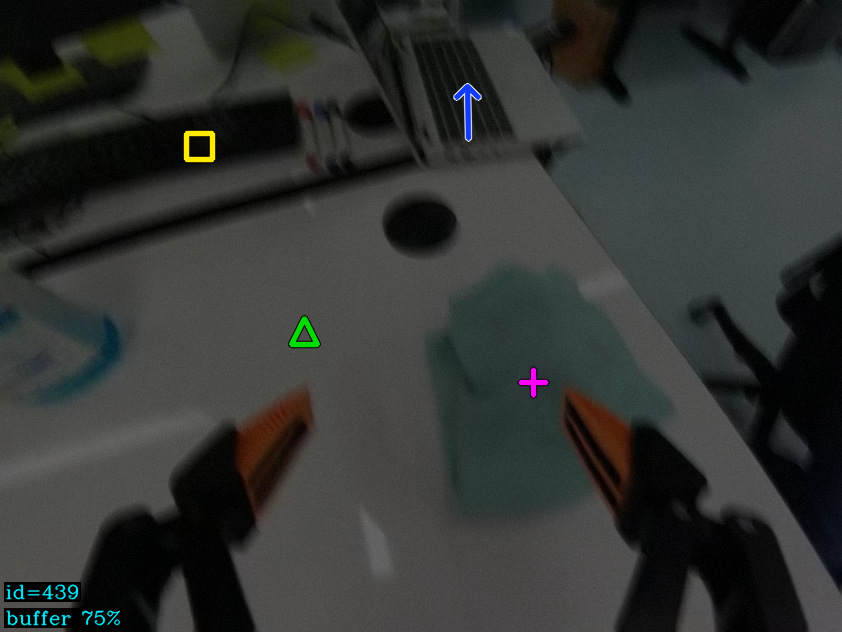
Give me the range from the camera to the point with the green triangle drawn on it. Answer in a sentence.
I'd say 32.3 centimetres.
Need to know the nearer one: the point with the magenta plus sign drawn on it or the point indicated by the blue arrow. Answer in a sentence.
The point with the magenta plus sign drawn on it is closer to the camera.
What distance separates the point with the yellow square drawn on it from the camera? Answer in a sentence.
The point with the yellow square drawn on it sits about 40.1 centimetres away.
